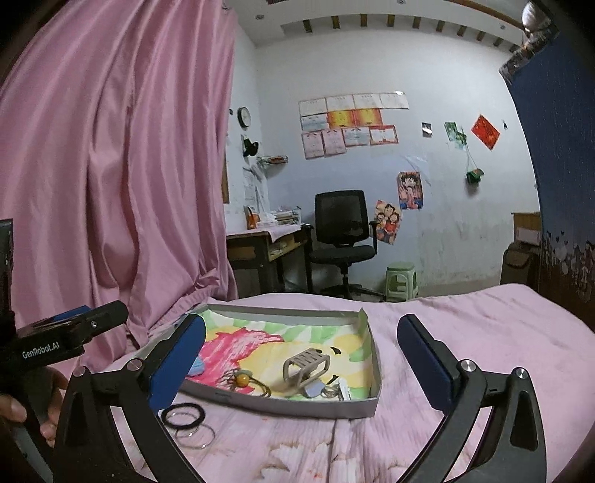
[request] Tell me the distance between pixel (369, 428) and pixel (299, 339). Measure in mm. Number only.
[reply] 231
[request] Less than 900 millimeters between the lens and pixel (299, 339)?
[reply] Yes
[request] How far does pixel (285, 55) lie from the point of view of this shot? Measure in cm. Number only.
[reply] 201.6
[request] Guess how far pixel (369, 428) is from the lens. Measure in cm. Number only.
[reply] 18.0
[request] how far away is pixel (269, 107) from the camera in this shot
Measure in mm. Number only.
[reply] 2152
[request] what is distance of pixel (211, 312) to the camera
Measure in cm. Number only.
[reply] 47.9
